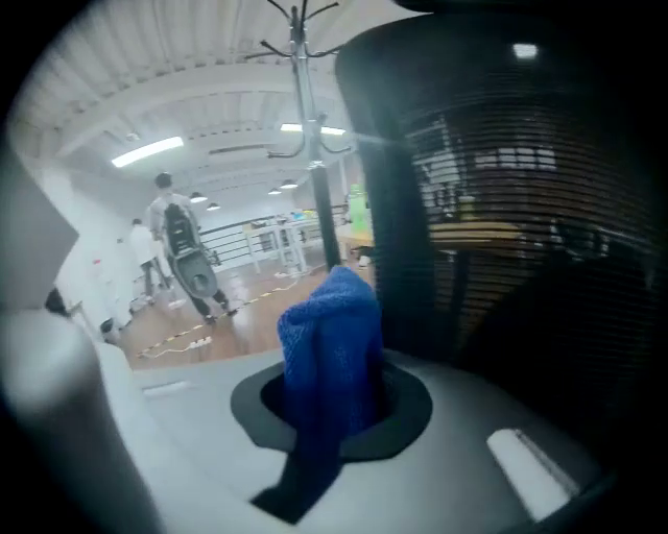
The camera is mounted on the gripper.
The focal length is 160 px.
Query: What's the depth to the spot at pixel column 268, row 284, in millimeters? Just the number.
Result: 2149
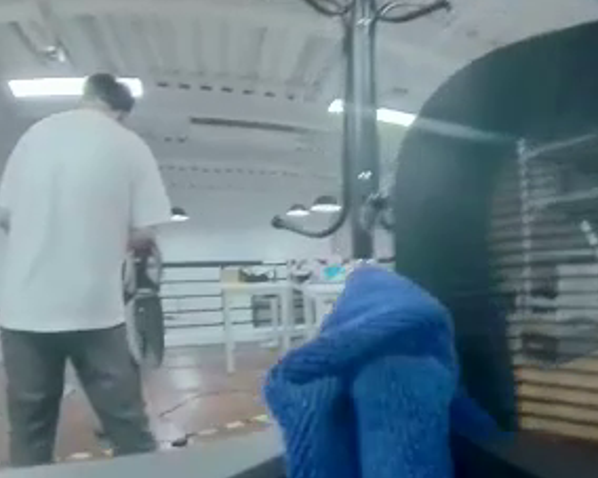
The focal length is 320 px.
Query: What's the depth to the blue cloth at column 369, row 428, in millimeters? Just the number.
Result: 67
